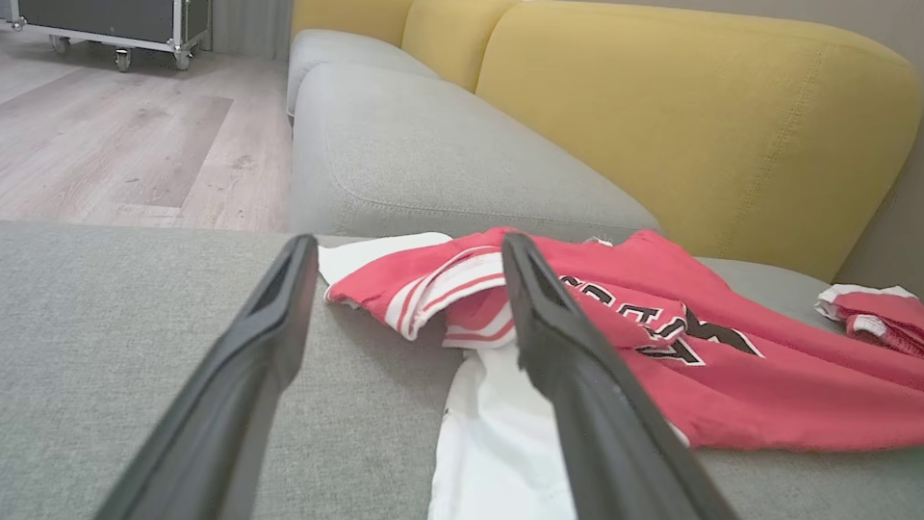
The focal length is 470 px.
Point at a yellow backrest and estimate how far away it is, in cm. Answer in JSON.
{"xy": [741, 117], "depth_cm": 69.8}
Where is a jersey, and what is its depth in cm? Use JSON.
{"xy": [758, 381], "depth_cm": 28.1}
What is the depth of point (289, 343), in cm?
8.1
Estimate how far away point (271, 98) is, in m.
2.37
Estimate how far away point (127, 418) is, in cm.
20.2
